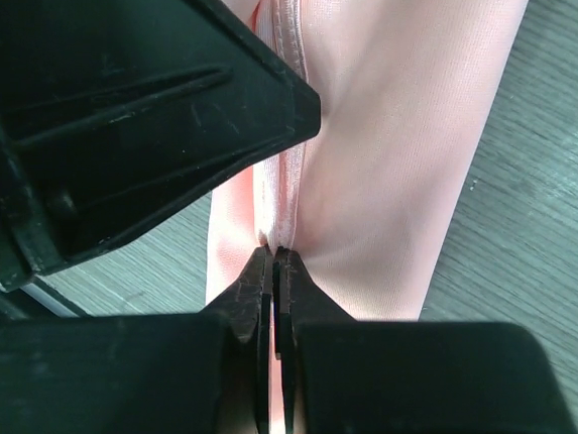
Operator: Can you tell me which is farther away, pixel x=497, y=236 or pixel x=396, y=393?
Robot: Pixel x=497, y=236
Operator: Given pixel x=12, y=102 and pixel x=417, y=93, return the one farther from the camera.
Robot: Pixel x=417, y=93
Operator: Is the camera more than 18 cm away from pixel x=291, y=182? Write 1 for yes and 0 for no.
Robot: 0
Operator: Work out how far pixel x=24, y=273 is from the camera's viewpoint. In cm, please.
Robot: Approx. 6.3 cm
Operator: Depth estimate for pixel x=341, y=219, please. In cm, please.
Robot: Approx. 13.3 cm
